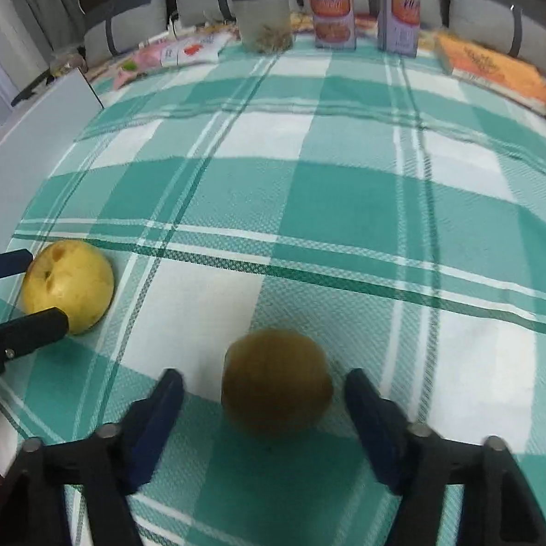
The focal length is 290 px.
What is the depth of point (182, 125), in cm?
25.2
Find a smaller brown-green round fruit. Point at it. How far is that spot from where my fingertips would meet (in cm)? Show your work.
Where the fingertips would meet: at (264, 377), depth ≈ 12.9 cm
Smaller brown-green round fruit: at (276, 392), depth ≈ 9.9 cm
Ahead = object depth - fingertip depth = 9.9 - 12.9 = -3.0 cm
Right of the fingertips ≈ 0.4 cm
Down from the fingertips ≈ -0.3 cm
Straight-line distance = √(ahead² + right² + down²) = √((-3.0)² + 0.4² + (-0.3)²) = 3.0 cm
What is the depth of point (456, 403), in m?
0.12
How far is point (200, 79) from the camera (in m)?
0.30
